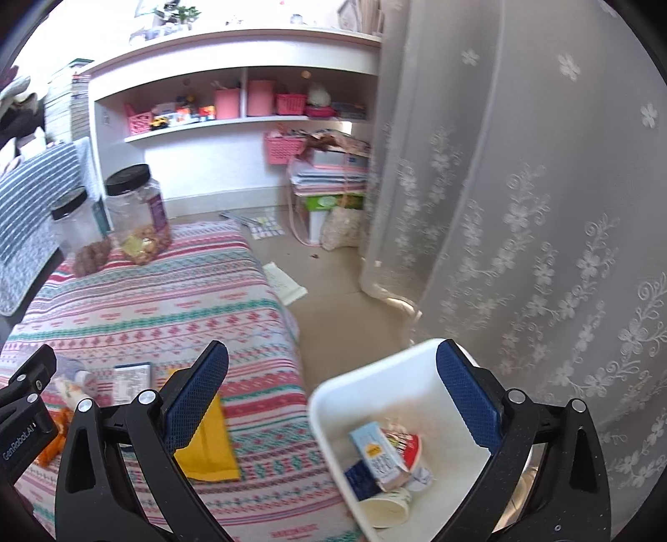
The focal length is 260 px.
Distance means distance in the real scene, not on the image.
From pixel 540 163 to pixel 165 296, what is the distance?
0.56 m

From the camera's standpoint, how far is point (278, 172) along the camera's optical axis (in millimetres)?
1102

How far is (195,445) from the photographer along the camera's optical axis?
0.566 feet

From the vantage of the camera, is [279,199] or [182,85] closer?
[182,85]

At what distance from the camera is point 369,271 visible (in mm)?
697

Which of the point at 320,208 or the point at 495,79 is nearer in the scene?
the point at 495,79

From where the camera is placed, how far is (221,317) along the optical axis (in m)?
0.31

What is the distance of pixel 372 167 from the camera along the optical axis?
680mm

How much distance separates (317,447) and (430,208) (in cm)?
49.4

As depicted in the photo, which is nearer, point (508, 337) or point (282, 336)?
point (282, 336)

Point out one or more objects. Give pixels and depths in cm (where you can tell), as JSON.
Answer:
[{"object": "small carton", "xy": [379, 457], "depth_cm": 31.2}, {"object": "lace curtain", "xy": [521, 209]}, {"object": "yellow wrapper", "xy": [209, 442], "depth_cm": 18.0}, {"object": "white bin", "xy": [334, 417], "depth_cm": 29.4}]

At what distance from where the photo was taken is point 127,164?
672 mm

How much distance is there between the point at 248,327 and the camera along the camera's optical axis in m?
0.31

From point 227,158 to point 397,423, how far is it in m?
1.14

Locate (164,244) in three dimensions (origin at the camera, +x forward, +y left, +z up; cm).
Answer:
(40.8, 32.0, 5.3)

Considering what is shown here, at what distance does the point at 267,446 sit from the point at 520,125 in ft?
1.55

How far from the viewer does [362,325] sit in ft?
2.17

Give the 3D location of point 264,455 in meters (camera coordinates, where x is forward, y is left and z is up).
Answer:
(0.188, 0.064, -0.170)
